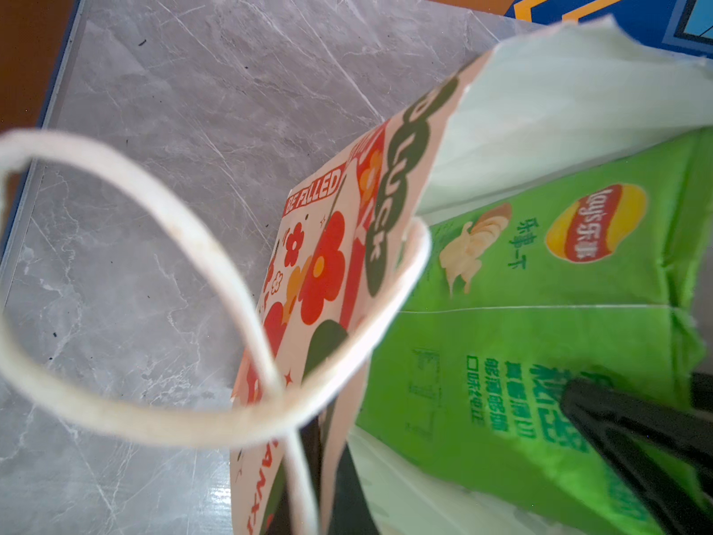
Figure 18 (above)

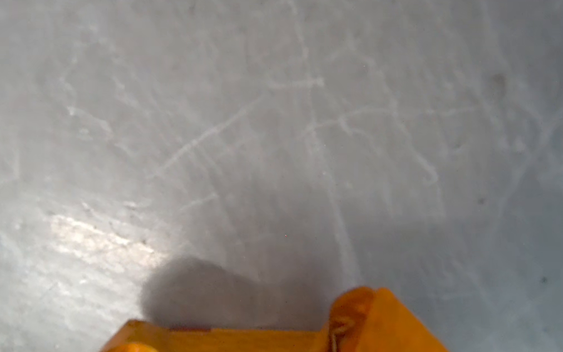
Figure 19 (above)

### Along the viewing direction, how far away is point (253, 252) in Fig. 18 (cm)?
32.9 centimeters

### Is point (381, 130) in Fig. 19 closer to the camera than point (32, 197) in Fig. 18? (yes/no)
yes

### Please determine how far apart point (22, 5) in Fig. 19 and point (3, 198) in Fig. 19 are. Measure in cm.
4.2 centimeters

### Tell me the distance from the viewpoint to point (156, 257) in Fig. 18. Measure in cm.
30.3 centimeters

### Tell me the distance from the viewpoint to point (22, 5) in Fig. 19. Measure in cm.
8.1 centimeters

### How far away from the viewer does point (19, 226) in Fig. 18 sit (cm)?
27.7 centimeters

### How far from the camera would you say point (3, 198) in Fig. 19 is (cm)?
8.6 centimeters

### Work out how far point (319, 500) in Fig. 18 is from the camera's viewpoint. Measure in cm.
7.0 centimeters

